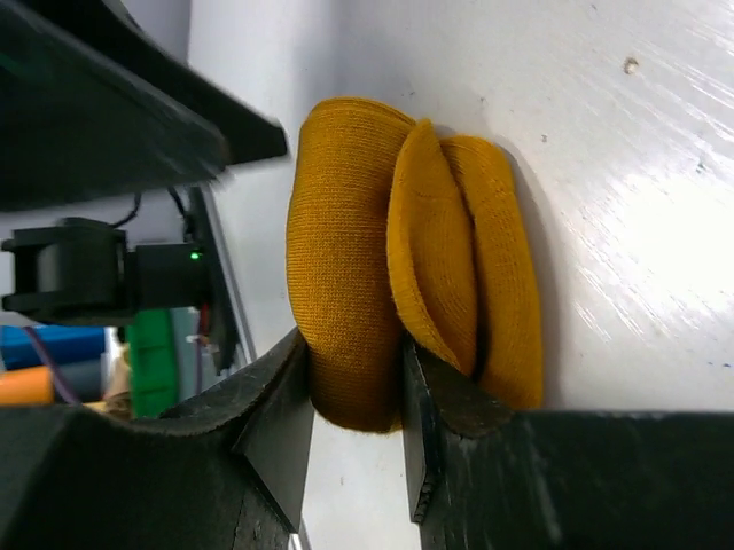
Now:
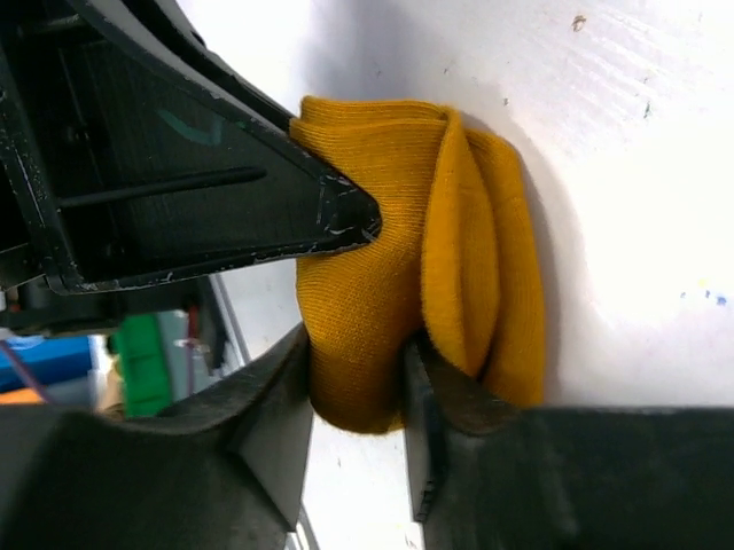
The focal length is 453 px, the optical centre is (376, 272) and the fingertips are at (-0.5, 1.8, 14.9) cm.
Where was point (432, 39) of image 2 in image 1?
[470, 65]
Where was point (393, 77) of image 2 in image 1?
[426, 99]
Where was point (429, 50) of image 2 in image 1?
[466, 77]
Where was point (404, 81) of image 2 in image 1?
[437, 106]
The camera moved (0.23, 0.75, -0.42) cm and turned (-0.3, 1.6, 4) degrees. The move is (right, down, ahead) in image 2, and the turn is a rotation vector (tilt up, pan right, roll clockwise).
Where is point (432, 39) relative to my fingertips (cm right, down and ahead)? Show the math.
Same point in image 1: (470, 65)
Lens distortion: small
With the camera's turn undone = (470, 65) rotated by (0.3, -1.6, -4) degrees = (442, 58)
Shift in y = 58 - 39 = 19 px
Pixels from centre = 58 - 272 = -214 px
Depth = (focal length * move down - pixels from centre * move ahead) / shift = (453 * 0.75 - (-214) * (-0.42)) / 19 = (339.75 - 89.88) / 19 = 249.87 / 19 = 13.2 cm
Right of the camera = (x - centre x) * depth / focal length = (432 - 376) * 13.2 / 453 = 1.6 cm
Down from the camera = (y - centre y) * depth / focal length = (39 - 272) * 13.2 / 453 = -6.8 cm
From the fingertips = (right, down, depth) - fingertips = (1.6, -6.8, 13.2) - (-0.5, 1.8, 14.9) = (2.1, -8.6, -1.7) cm
Is that point where the fingertips would close? no
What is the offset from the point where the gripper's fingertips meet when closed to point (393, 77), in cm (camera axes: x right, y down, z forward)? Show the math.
Same point in image 1: (426, 99)
Lens distortion: small
With the camera's turn undone = (426, 99) rotated by (0.3, -1.6, -4) degrees = (401, 94)
Shift in y = 94 - 77 = 17 px
Pixels from centre = 94 - 272 = -178 px
Depth = (focal length * move down - pixels from centre * move ahead) / shift = (453 * 0.75 - (-178) * (-0.42)) / 17 = (339.75 - 74.76) / 17 = 264.99 / 17 = 15.6 cm
Right of the camera = (x - centre x) * depth / focal length = (393 - 376) * 15.6 / 453 = 0.6 cm
Down from the camera = (y - centre y) * depth / focal length = (77 - 272) * 15.6 / 453 = -6.7 cm
From the fingertips = (right, down, depth) - fingertips = (0.6, -6.7, 15.6) - (-0.5, 1.8, 14.9) = (1.1, -8.5, 0.7) cm
Is that point where the fingertips would close? no
